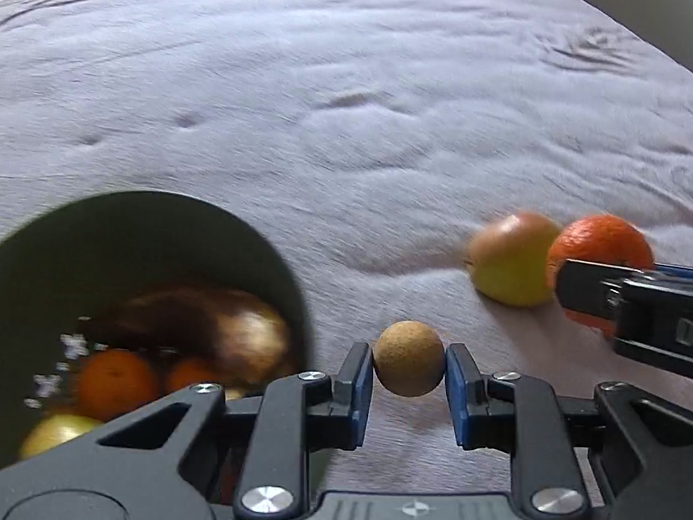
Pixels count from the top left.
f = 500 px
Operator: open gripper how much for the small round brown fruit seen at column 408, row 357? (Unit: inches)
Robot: 0.8 inches
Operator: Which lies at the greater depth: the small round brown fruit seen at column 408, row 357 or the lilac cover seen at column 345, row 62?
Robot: the lilac cover
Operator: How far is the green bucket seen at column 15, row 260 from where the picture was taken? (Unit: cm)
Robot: 20.6 centimeters
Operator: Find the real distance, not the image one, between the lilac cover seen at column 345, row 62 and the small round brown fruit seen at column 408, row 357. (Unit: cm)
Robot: 52.0 centimeters
